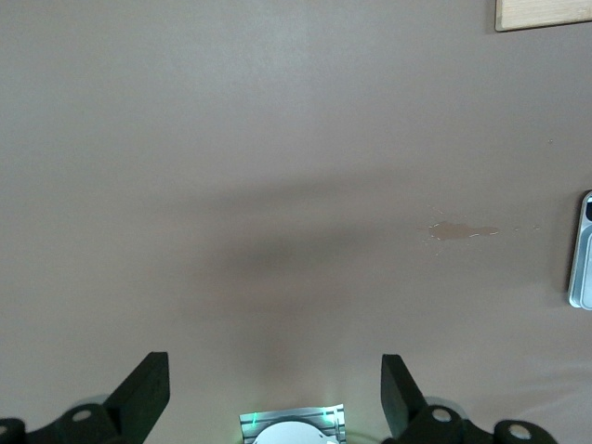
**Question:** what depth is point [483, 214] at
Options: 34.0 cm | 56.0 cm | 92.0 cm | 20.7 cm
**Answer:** 56.0 cm

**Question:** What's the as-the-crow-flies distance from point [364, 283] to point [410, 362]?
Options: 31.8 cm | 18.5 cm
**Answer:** 18.5 cm

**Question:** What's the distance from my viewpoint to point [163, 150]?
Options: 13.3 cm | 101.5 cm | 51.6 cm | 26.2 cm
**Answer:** 51.6 cm

